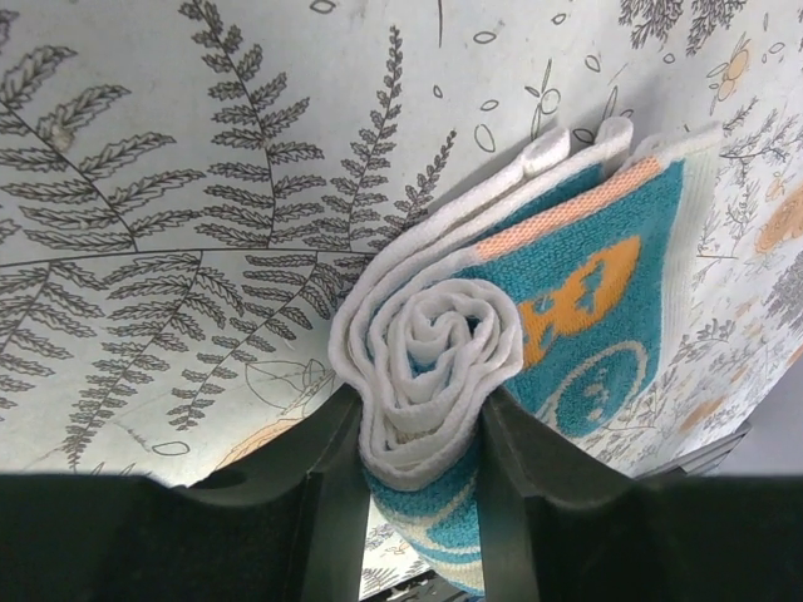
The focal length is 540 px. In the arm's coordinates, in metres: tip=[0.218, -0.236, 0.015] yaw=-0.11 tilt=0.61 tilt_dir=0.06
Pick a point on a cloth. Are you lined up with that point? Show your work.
Cloth: at (491, 269)
Going straight down, the gripper lands at: (396, 345)
Gap right in the image ≈ 0.022 m
Gap up in the image ≈ 0.028 m
Image right, in the arm's axes = (cos(yaw), sin(yaw)) = (cos(-0.11), sin(-0.11)) = (0.994, -0.110)
Image up, in the arm's axes = (-sin(yaw), cos(yaw)) = (0.110, 0.994)
Move = gap right · image right + gap up · image up = 0.022 · (0.994, -0.110) + 0.028 · (0.110, 0.994) = (0.025, 0.025) m
Target = tip + move = (0.218, -0.236) + (0.025, 0.025) = (0.243, -0.211) m
Length of the move = √(0.025² + 0.025²) = 0.035 m
Lined up (within 0.02 m)? 0.035 ≥ 0.02, so no
